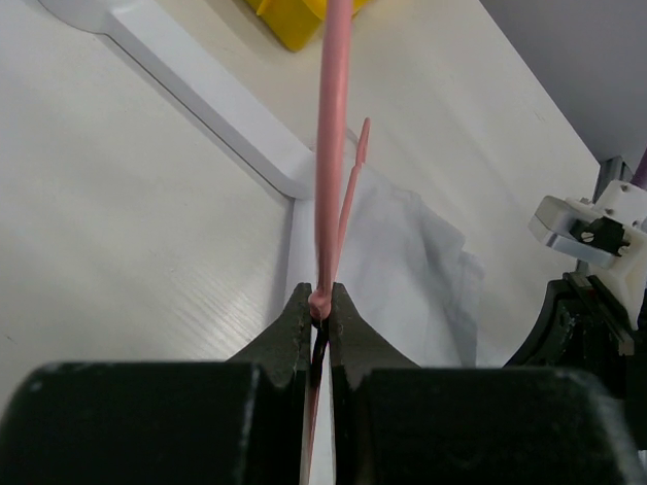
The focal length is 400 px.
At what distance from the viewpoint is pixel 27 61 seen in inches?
8.37

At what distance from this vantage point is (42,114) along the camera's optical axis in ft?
0.684

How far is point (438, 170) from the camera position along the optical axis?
0.373 meters

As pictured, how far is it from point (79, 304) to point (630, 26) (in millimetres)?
690

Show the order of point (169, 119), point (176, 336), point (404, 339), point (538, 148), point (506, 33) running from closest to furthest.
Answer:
point (176, 336) → point (169, 119) → point (404, 339) → point (538, 148) → point (506, 33)

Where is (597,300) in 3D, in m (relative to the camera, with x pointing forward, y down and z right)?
(0.231, 0.034, 0.160)

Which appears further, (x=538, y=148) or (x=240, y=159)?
(x=538, y=148)

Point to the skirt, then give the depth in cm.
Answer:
(405,265), 30.6 cm

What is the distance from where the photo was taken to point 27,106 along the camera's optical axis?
206 millimetres

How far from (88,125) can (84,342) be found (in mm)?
116

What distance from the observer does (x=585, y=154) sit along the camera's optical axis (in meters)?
0.568

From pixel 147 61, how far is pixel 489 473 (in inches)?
10.71

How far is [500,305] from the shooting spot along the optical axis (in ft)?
1.191

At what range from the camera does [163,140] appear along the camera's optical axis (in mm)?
239

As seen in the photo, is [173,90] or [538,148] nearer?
[173,90]

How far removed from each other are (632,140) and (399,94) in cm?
46.2

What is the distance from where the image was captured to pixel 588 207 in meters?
0.214

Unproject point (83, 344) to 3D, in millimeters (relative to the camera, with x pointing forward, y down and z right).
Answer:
(187, 48, -112)

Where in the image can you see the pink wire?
(332, 151)
